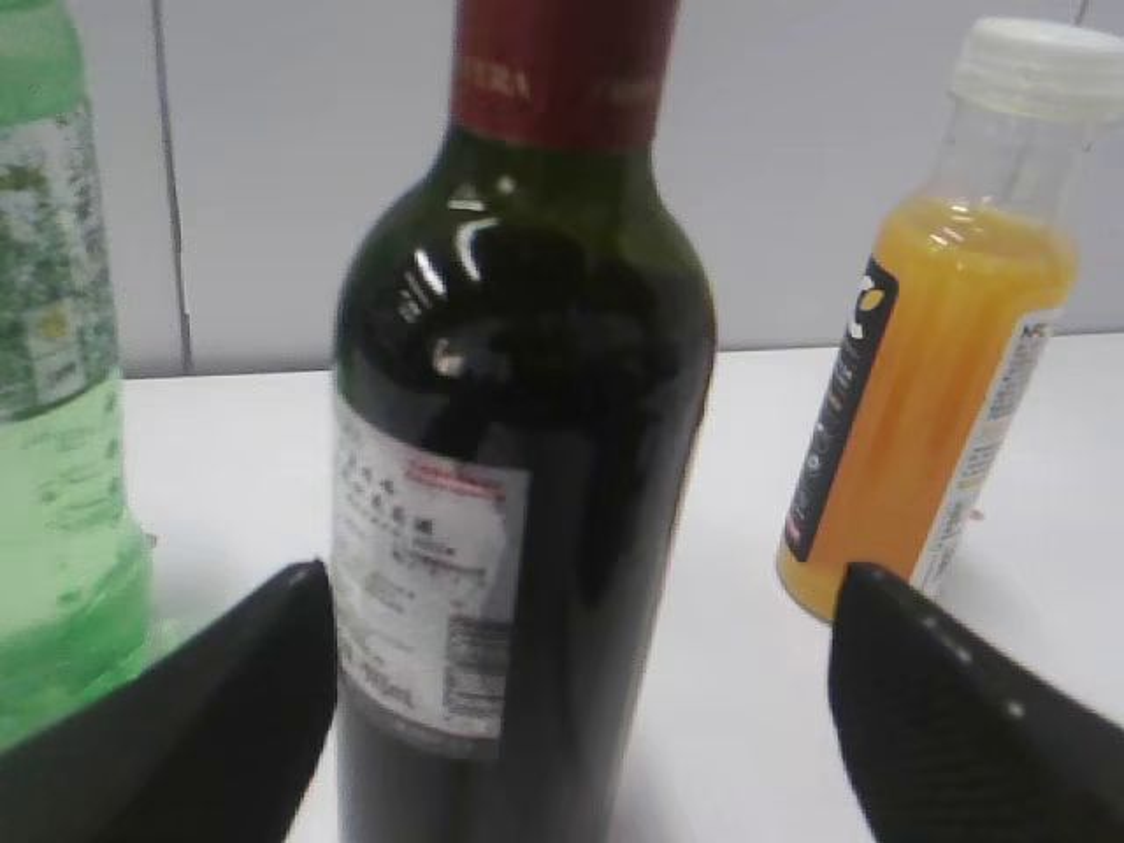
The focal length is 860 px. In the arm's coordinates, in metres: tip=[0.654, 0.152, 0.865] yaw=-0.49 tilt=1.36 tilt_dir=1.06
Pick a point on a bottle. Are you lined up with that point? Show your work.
Bottle: pixel (966, 285)
Going straight down, the gripper lands at: (556, 784)
Gap right in the image ~ 0.093 m
Gap up in the image ~ 0.108 m
Image right, in the arm's axes = (cos(yaw), sin(yaw)) = (cos(-0.49), sin(-0.49)) = (0.882, -0.471)
Image up, in the arm's axes = (-sin(yaw), cos(yaw)) = (0.471, 0.882)
Move = gap right * image right + gap up * image up = 0.093 * (0.882, -0.471) + 0.108 * (0.471, 0.882) = (0.133, 0.051) m
Goal = tip + move = (0.654, 0.152) + (0.133, 0.051) = (0.787, 0.203) m
Length of the move = sqrt(0.133**2 + 0.051**2) = 0.142 m
Lined up (within 0.02 m)? 0.142 >= 0.02, so no
